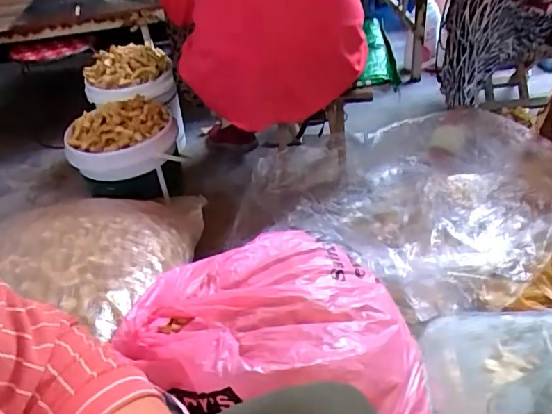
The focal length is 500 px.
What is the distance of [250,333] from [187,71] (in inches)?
27.17

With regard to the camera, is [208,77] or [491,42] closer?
[208,77]

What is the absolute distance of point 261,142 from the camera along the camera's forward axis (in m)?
1.575

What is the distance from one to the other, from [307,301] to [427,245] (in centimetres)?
35.2

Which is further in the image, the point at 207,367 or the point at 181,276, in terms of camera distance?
the point at 181,276

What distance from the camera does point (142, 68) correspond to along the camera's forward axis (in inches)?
51.17

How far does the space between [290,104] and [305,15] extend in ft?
1.247

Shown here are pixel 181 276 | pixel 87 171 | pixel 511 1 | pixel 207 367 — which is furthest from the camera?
pixel 511 1

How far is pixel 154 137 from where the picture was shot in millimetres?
1110

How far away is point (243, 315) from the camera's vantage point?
74.2cm

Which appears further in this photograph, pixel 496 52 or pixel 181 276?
pixel 496 52

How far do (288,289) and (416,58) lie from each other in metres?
1.409

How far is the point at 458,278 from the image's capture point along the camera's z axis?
966 mm

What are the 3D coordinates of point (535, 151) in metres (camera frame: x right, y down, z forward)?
(0.650, -0.138, 1.258)

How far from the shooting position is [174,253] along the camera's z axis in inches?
37.98

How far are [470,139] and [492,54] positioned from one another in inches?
9.05

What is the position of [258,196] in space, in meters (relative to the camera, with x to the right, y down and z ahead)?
(-0.039, -0.025, 1.159)

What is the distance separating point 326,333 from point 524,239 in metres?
0.537

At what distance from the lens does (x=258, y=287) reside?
2.481 ft

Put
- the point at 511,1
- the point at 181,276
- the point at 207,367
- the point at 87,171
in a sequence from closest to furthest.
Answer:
1. the point at 207,367
2. the point at 181,276
3. the point at 87,171
4. the point at 511,1

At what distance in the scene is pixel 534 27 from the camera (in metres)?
1.360

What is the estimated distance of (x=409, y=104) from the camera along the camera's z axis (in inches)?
72.53

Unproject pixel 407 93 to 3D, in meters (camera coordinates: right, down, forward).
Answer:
(0.481, -0.415, 1.834)
